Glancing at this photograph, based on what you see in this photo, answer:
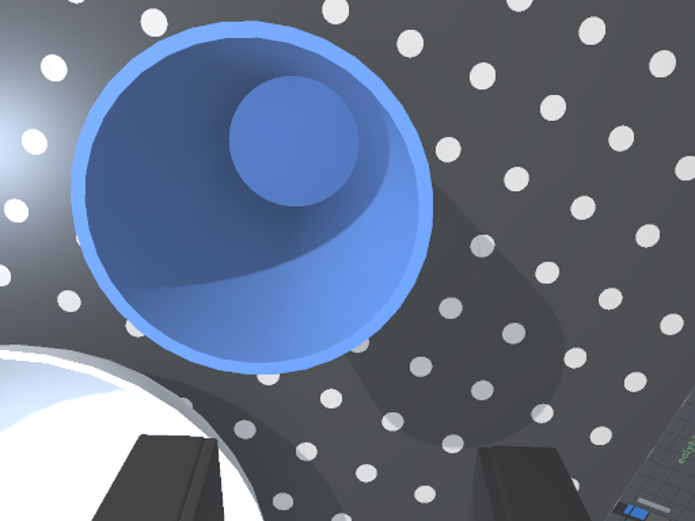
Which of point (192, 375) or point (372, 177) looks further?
point (192, 375)

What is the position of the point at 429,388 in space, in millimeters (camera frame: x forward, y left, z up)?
(271, -35, -54)

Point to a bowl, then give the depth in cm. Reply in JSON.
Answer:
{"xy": [87, 433], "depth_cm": 27.4}

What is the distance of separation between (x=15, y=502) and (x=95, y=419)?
0.194ft

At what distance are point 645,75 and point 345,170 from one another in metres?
0.11

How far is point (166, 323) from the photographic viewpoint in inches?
5.82

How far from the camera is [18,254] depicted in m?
0.25

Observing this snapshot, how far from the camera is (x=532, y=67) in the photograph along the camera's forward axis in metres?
0.23

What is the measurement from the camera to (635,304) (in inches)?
10.17

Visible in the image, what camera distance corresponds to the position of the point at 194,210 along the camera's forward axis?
7.57 inches

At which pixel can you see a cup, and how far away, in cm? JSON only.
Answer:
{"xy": [251, 197], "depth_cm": 23.5}

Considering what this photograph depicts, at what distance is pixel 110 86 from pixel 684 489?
1315mm

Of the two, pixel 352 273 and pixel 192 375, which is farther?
pixel 192 375

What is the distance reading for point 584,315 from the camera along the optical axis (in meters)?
0.26

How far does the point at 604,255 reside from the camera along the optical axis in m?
0.25

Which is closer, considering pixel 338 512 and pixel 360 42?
pixel 360 42

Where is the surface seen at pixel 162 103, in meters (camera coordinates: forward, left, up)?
(0.155, 0.045, 0.038)

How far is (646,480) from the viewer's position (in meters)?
1.16

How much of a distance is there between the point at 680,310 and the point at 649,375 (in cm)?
3.1
